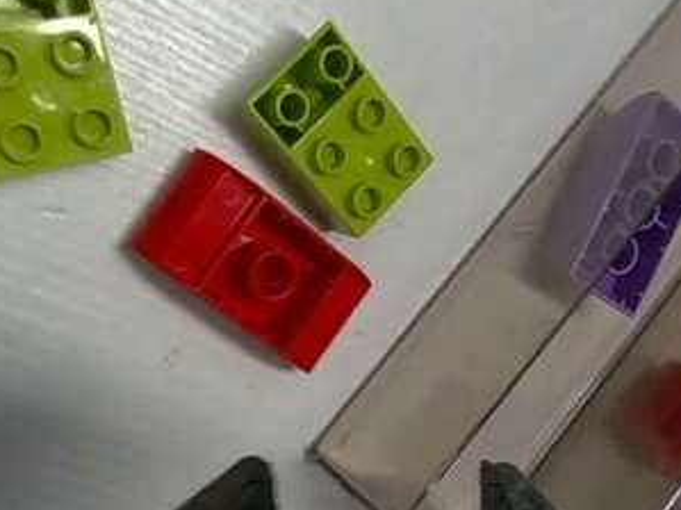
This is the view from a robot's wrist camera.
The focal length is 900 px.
Input: After the purple lego at column 634, row 190 and the green brick at column 17, row 1 trade places, the green brick at column 17, row 1 ends up on which side of where it started in the image, right or left?
A: left
B: right
Output: B
Input: Tapping the purple lego at column 634, row 190 on its right side as the camera sees it: will that move the purple lego at column 634, row 190 away from the green brick at column 17, row 1?
A: no
B: yes
Output: A
Input: Does the green brick at column 17, row 1 fail to be nearer the camera than the purple lego at column 634, row 190?
A: no
B: yes
Output: A
